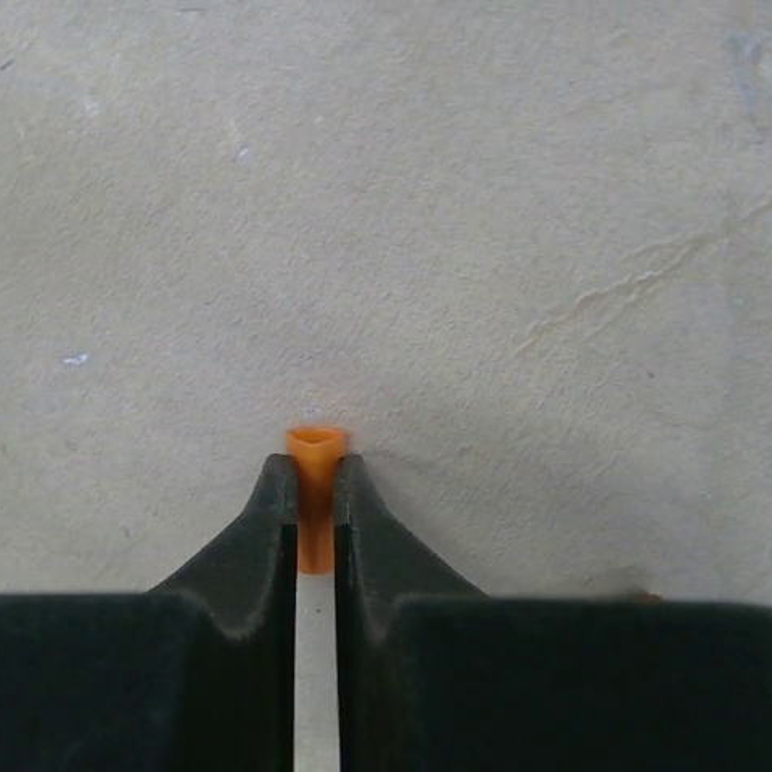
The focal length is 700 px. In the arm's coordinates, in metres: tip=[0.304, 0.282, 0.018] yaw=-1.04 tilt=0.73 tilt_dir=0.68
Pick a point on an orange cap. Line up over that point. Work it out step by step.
Orange cap: pixel (319, 443)
Spot straight below the gripper: (321, 462)
Error right in the picture ≈ 0.001 m
Error up in the picture ≈ 0.005 m
Picture right, in the arm's axes = (cos(yaw), sin(yaw)) = (cos(-1.04), sin(-1.04)) = (0.506, -0.862)
Picture up, in the arm's axes = (-sin(yaw), cos(yaw)) = (0.862, 0.506)
Move = error right × picture right + error up × picture up = 0.001 × (0.506, -0.862) + 0.005 × (0.862, 0.506) = (0.005, 0.002) m
New position = tip + move = (0.304, 0.282) + (0.005, 0.002) = (0.309, 0.284) m
Length of the move = √(0.005² + 0.002²) = 0.005 m
Lined up before moving (within 0.02 m)? 0.005 < 0.02, so yes
